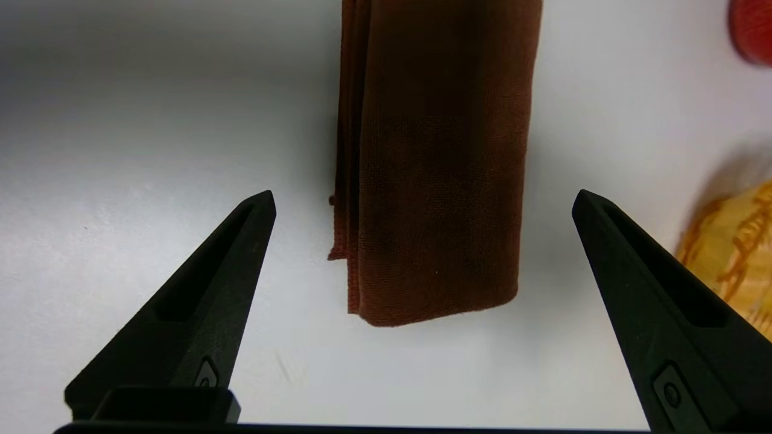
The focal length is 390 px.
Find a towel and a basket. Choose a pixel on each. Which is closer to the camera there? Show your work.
Towel: at (437, 163), depth ≈ 18.2 cm
Basket: at (739, 253), depth ≈ 25.0 cm
Compare the depths: 18.2 < 25.0
Answer: towel
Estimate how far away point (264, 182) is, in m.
0.196
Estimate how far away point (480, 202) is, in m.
0.193
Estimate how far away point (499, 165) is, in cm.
19.1
